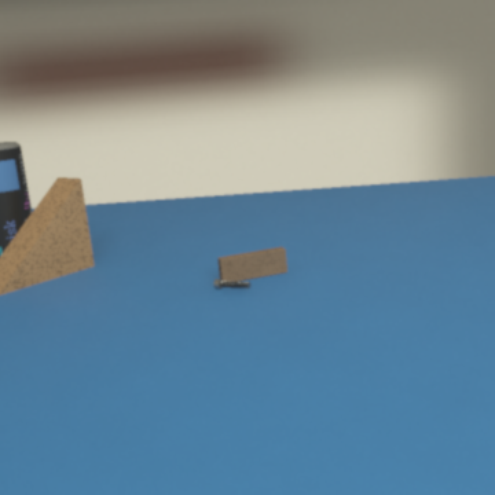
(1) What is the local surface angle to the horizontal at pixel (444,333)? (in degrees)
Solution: about 0 deg
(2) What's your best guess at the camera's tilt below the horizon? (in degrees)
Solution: about 14 deg
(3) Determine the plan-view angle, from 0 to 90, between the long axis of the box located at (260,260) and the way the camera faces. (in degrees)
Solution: about 74 deg
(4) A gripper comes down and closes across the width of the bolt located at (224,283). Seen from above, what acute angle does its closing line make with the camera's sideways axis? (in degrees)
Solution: about 65 deg
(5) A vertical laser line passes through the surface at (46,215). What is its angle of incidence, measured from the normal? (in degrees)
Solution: about 41 deg
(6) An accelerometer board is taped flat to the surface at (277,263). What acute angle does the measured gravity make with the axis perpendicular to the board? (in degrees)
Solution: about 90 deg
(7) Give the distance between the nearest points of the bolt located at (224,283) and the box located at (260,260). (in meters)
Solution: about 0.008m
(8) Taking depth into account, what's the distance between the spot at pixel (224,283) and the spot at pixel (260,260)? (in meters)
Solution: about 0.046m
